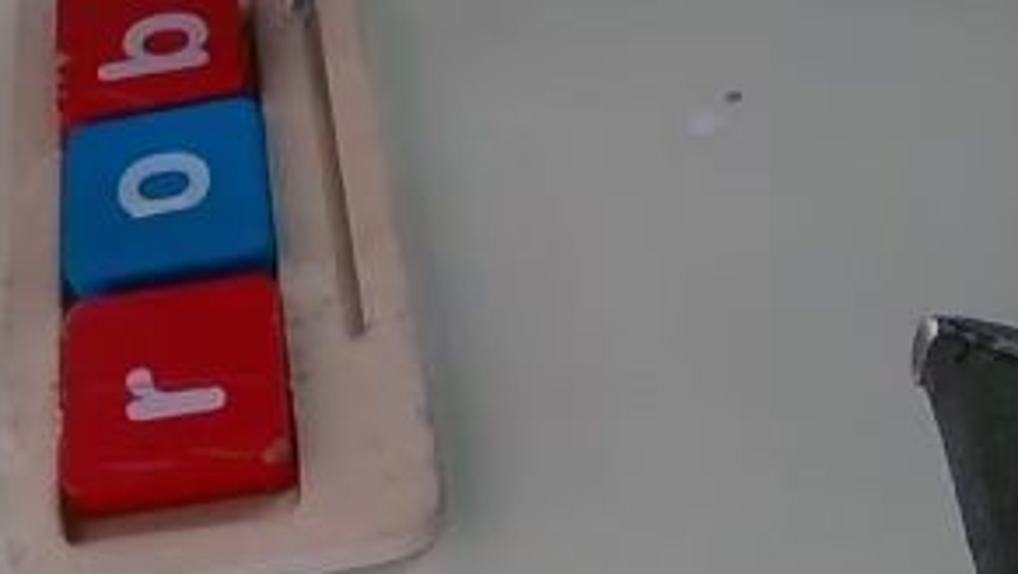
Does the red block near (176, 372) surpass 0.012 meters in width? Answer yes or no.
Yes.
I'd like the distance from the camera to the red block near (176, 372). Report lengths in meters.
0.18 meters.
